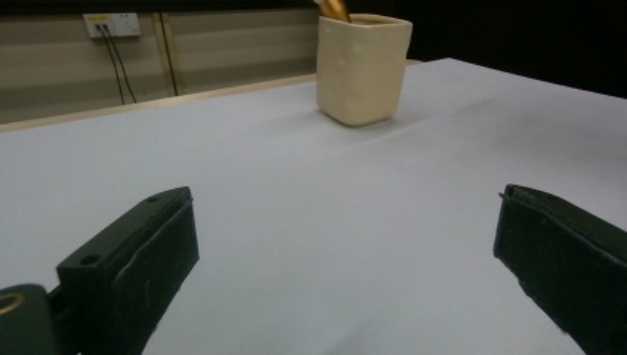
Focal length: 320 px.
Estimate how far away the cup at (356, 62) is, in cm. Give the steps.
Actual size ≈ 9.8 cm
Edge pixels: (317, 62), (405, 62)
Size in the image = 405 − 317 = 88 px
Distance = focal length × actual size ÷ size in the image = 320 × 9.8 ÷ 88 = 35.6 cm
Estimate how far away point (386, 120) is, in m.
0.392
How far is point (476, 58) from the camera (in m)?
1.096
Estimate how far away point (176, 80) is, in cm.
141.2
